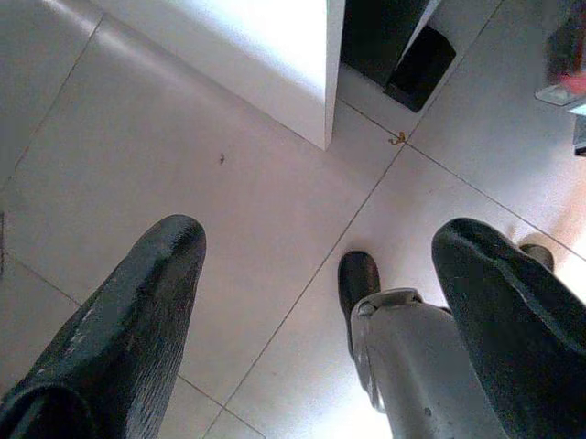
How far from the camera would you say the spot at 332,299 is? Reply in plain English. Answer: I'd say 64.1 cm.
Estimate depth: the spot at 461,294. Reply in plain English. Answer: Roughly 9.0 cm.
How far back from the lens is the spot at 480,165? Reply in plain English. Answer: Roughly 61.8 cm.
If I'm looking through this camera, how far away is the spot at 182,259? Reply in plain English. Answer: Somewhere near 8.3 cm.
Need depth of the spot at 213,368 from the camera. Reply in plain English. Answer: Maybe 65.4 cm.
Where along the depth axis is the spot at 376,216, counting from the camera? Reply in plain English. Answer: 63.5 cm or so.
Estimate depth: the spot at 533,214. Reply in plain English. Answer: 61.5 cm from the camera.
